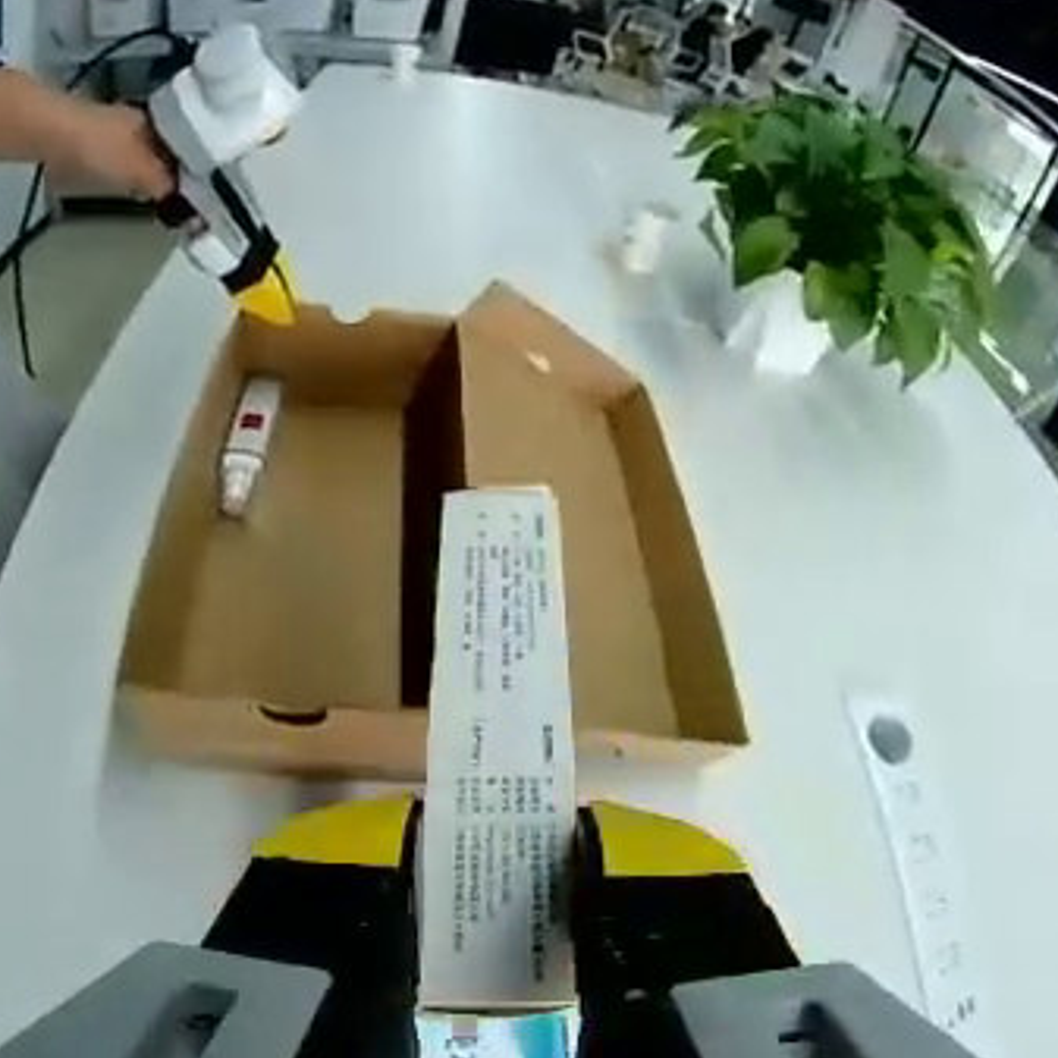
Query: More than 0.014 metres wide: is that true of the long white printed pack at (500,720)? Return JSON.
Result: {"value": true}
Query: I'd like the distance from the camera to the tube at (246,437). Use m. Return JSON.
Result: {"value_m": 0.411}
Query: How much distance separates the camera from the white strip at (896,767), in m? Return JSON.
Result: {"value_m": 0.375}
